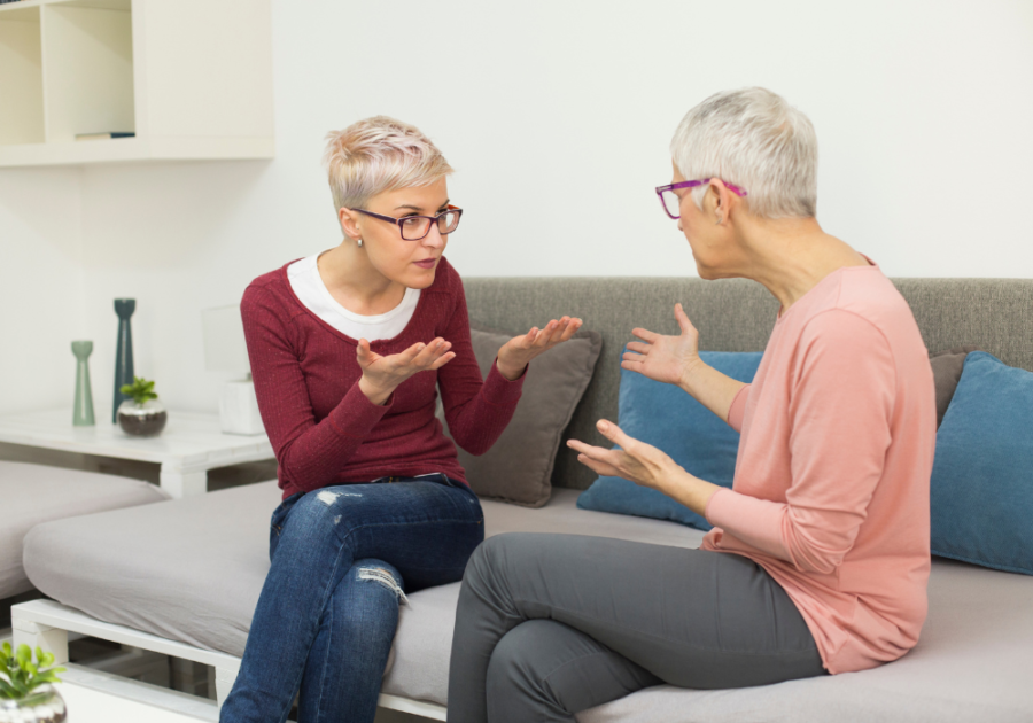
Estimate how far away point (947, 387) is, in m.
1.847
